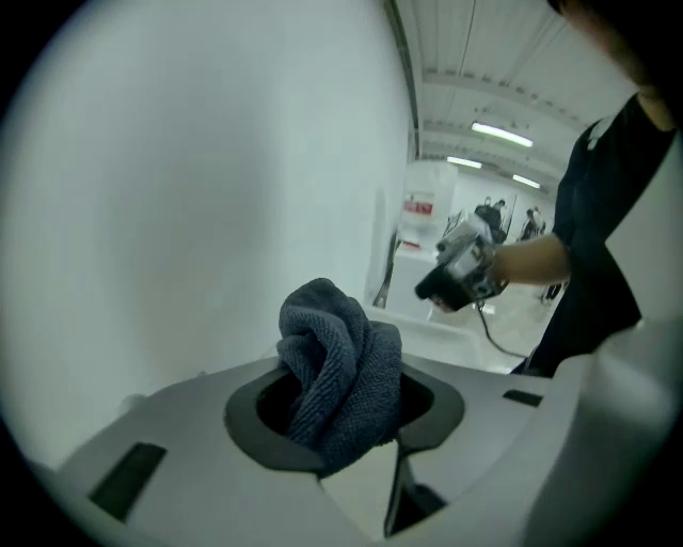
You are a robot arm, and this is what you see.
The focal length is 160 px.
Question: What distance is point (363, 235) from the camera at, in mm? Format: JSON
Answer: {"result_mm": 702}

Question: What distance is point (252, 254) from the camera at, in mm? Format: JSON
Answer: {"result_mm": 266}

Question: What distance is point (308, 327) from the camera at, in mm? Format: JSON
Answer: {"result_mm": 88}

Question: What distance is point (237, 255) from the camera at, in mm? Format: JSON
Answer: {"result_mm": 240}

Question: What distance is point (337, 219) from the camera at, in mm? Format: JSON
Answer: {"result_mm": 483}

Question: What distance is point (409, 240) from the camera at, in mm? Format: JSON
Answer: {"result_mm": 729}

